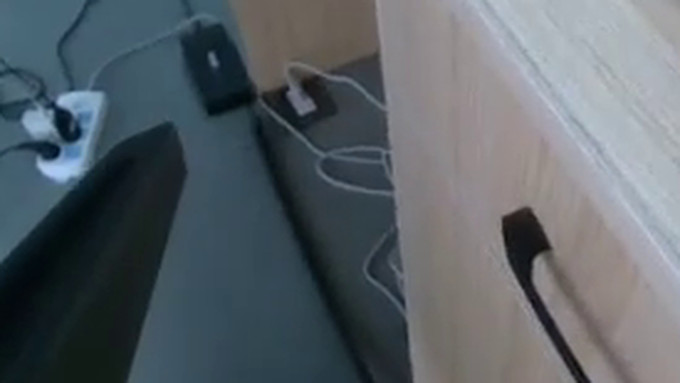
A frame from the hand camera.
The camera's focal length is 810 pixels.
Seen from the camera, the spot at (495, 8) lies at a depth of 0.3 m.
The depth at the spot at (300, 196) is 1.4 m.
From the lens, the spot at (275, 28) is about 1.4 m away.
The spot at (233, 280) lies at roughly 1.3 m from the camera.
Out of the spot at (673, 295) and the spot at (90, 21), closest to the camera is the spot at (673, 295).
